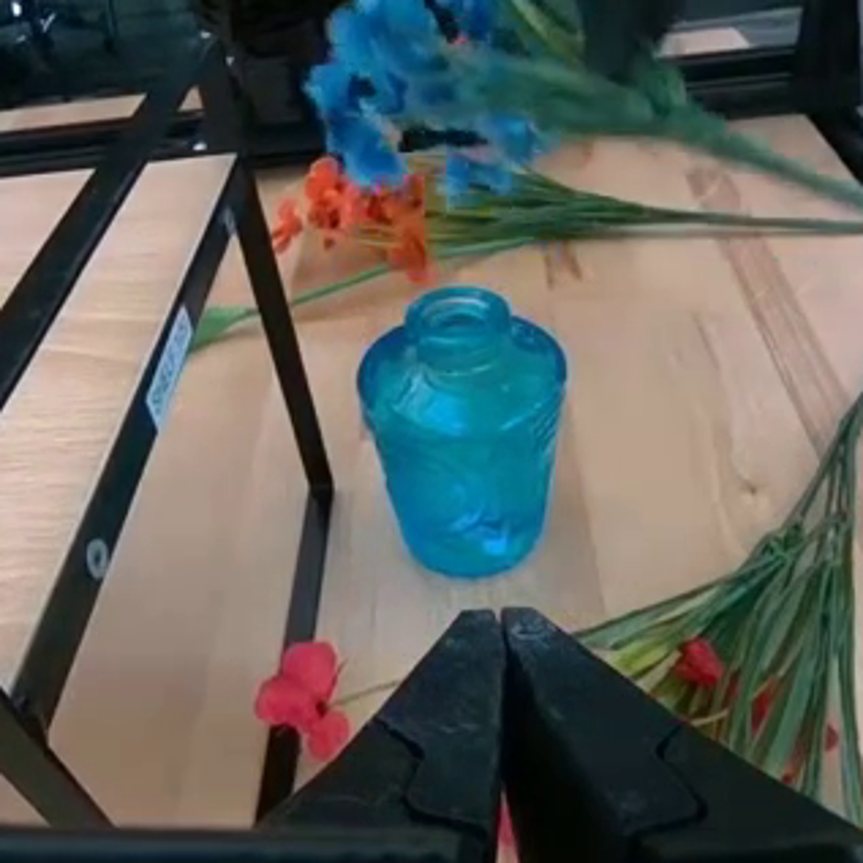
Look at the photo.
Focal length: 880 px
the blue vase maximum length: 0.105 metres
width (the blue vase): 0.065 metres
